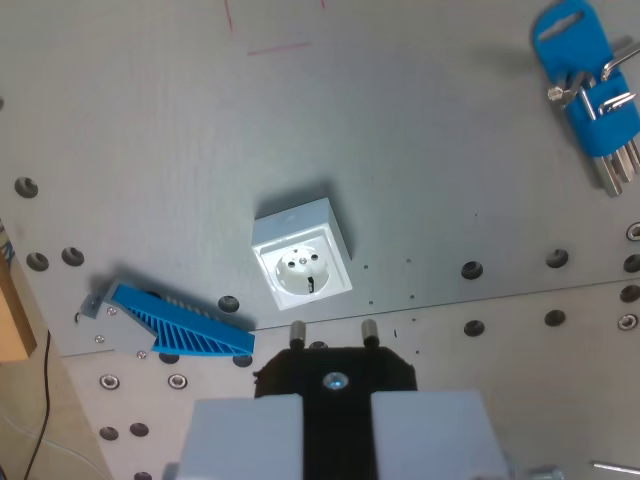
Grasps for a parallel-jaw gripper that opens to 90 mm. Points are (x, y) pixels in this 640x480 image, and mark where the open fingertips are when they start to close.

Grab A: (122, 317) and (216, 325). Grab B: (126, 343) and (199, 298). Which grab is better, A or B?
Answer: B

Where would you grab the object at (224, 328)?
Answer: [[163, 357], [176, 283]]

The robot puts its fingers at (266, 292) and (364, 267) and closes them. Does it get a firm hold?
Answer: Yes

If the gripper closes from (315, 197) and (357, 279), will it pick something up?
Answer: Yes

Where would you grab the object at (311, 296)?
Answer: [[255, 264], [353, 235]]

